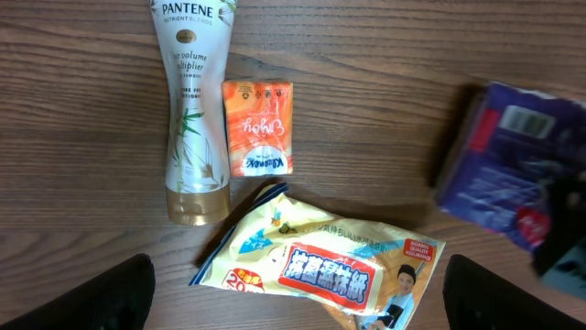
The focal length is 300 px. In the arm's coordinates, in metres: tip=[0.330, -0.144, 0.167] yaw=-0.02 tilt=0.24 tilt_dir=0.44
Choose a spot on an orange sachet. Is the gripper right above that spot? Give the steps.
Orange sachet: at (257, 101)
Spot straight below the gripper: (251, 145)
Gap right in the image ≈ 0.005 m
Gap up in the image ≈ 0.033 m
Image right, in the arm's axes = (cos(yaw), sin(yaw)) = (cos(-0.02), sin(-0.02)) = (1.000, -0.020)
Image up, in the arm's axes = (-sin(yaw), cos(yaw)) = (0.020, 1.000)
Move = gap right × image right + gap up × image up = 0.005 × (1.000, -0.020) + 0.033 × (0.020, 1.000) = (0.006, 0.033) m
Goal = tip + move = (0.330, -0.144) + (0.006, 0.033) = (0.336, -0.111) m
Distance to move = √(0.006² + 0.033²) = 0.034 m
Lined up (within 0.02 m)? 0.034 ≥ 0.02, so no
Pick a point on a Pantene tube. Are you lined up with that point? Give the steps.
Pantene tube: at (192, 22)
Spot straight below the gripper: (251, 145)
Gap right in the image ≈ -0.034 m
Gap up in the image ≈ 0.083 m
Image right, in the arm's axes = (cos(yaw), sin(yaw)) = (cos(-0.02), sin(-0.02)) = (1.000, -0.020)
Image up, in the arm's axes = (-sin(yaw), cos(yaw)) = (0.020, 1.000)
Move = gap right × image right + gap up × image up = -0.034 × (1.000, -0.020) + 0.083 × (0.020, 1.000) = (-0.032, 0.084) m
Goal = tip + move = (0.330, -0.144) + (-0.032, 0.084) = (0.298, -0.060) m
Distance to move = √((-0.032)² + 0.084²) = 0.090 m
Lined up (within 0.02 m)? 0.090 ≥ 0.02, so no
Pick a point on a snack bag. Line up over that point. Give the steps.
Snack bag: at (298, 251)
Spot straight below the gripper: (251, 145)
Gap right in the image ≈ 0.038 m
Gap up in the image ≈ -0.100 m
Image right, in the arm's axes = (cos(yaw), sin(yaw)) = (cos(-0.02), sin(-0.02)) = (1.000, -0.020)
Image up, in the arm's axes = (-sin(yaw), cos(yaw)) = (0.020, 1.000)
Move = gap right × image right + gap up × image up = 0.038 × (1.000, -0.020) + (-0.100) × (0.020, 1.000) = (0.036, -0.101) m
Goal = tip + move = (0.330, -0.144) + (0.036, -0.101) = (0.366, -0.245) m
Distance to move = √(0.036² + (-0.101)²) = 0.107 m
Lined up before the move (within 0.02 m)? 0.107 ≥ 0.02, so no
